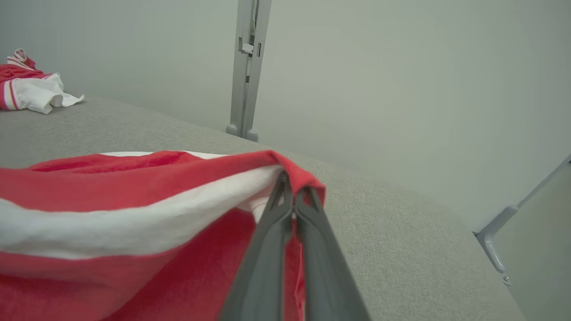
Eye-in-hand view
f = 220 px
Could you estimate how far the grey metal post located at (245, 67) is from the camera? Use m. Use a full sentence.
Along the camera's viewing axis, the grey metal post located at (245, 67) is 0.633 meters out.

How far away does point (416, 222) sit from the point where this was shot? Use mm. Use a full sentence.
Seen from the camera, point (416, 222) lies at a depth of 346 millimeters.

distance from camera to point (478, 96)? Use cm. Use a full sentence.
Measured from the camera, point (478, 96) is 56.9 centimeters away.

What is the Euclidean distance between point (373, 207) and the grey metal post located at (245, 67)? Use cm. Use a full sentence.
The actual distance between point (373, 207) and the grey metal post located at (245, 67) is close to 51.4 centimeters.

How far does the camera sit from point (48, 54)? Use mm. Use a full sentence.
Relative to the camera, point (48, 54) sits at a depth of 706 millimeters.

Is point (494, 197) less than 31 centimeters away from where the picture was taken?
no

